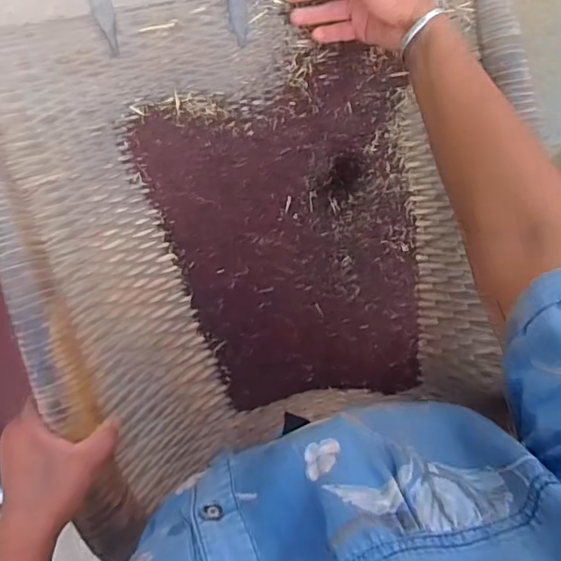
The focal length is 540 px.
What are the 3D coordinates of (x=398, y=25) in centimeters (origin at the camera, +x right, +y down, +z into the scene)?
(10.6, -22.9, 44.0)

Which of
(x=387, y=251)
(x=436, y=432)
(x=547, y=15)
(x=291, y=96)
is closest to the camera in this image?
(x=436, y=432)

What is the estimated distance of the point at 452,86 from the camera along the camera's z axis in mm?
416

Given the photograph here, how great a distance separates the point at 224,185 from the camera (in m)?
0.549

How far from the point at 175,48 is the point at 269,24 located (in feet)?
0.320

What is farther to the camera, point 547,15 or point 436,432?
point 547,15

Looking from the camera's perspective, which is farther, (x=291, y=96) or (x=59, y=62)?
(x=291, y=96)

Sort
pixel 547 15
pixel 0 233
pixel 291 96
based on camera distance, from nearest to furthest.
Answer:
pixel 0 233, pixel 291 96, pixel 547 15

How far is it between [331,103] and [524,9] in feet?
3.194

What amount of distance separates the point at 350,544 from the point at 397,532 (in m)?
0.023

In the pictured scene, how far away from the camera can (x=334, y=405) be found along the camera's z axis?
24.57 inches

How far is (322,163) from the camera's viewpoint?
0.561m

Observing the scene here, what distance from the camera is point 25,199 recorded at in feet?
1.496

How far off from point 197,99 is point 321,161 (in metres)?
0.146

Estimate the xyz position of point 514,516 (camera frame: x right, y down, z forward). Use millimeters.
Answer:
(109, 105, 279)

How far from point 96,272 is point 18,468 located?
0.524 ft

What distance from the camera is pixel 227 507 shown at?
1.111 feet

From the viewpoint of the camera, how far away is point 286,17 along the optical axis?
1.632 ft

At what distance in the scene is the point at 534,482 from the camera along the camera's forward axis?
0.269 meters

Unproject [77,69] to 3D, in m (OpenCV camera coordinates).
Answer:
(-0.192, -0.202, 0.478)

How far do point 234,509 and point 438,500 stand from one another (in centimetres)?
11.2

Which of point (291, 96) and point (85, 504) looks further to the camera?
point (291, 96)

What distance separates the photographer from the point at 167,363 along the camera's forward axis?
584 millimetres
